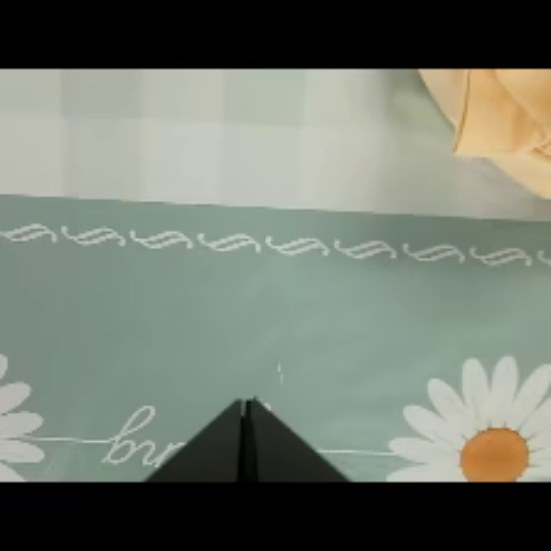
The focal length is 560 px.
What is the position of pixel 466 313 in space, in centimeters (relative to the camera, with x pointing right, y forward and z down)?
(12.2, 30.5, 0.4)

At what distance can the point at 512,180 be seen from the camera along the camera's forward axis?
289 mm

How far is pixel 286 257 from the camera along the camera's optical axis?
0.302 meters

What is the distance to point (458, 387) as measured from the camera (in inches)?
12.31

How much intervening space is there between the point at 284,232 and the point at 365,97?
7.8cm

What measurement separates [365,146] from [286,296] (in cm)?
8.8

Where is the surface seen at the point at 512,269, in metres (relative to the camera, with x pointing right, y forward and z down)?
(0.145, 0.299, -0.019)

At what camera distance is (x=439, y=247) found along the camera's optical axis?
298 millimetres

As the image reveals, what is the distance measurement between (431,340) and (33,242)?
0.222m

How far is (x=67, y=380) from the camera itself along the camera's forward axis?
0.320 metres

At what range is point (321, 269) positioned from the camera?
0.303m

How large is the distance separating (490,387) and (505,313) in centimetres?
4.2

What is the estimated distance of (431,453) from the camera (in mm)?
320

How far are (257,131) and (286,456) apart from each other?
19.2 cm

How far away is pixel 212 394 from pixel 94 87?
0.572 ft

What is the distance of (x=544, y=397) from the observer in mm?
313

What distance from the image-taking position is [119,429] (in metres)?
0.325

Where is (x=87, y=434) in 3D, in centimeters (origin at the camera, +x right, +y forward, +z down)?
(-8.8, 32.6, 7.4)
